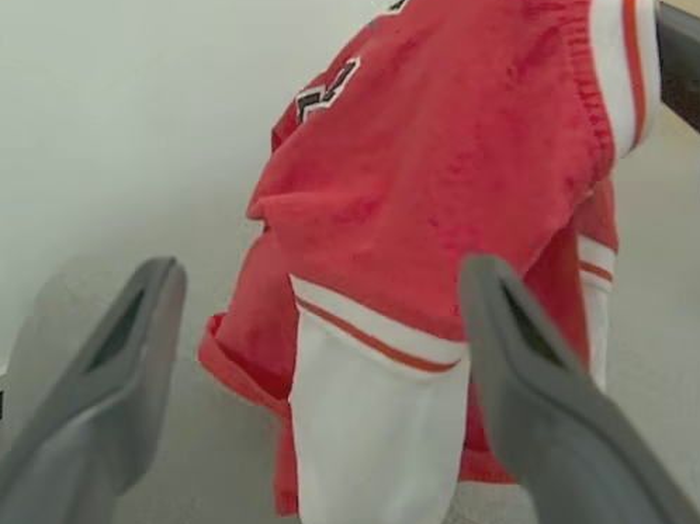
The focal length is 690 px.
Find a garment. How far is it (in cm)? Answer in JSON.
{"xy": [456, 134], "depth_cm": 20.3}
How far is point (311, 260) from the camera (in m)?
0.228
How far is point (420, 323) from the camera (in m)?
0.204
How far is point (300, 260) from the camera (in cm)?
23.1
